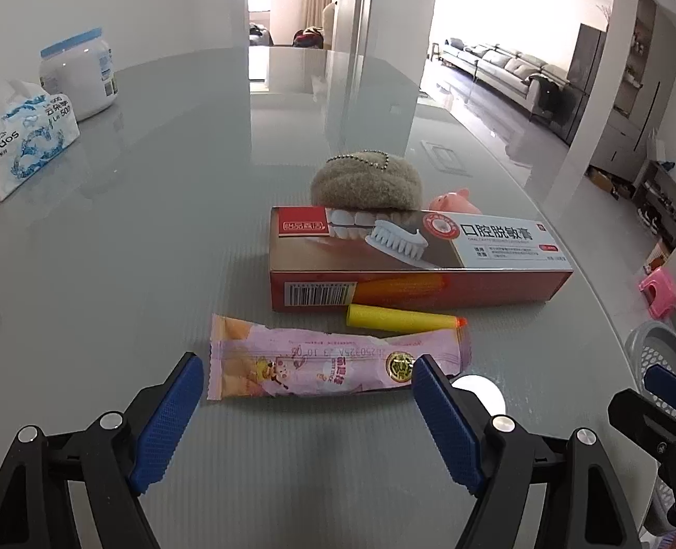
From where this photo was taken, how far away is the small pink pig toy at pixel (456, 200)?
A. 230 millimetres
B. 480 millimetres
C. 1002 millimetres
A.
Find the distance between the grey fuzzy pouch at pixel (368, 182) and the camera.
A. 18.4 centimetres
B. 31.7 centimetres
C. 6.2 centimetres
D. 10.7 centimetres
A.
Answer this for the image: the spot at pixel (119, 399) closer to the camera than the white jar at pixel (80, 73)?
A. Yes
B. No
A.
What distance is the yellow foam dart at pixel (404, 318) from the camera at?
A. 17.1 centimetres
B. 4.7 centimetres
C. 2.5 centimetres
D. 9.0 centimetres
A.
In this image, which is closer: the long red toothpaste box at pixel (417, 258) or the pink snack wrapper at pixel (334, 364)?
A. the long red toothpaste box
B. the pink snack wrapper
B.
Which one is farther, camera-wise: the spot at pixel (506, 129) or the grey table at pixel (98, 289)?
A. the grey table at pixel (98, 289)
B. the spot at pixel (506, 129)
B.
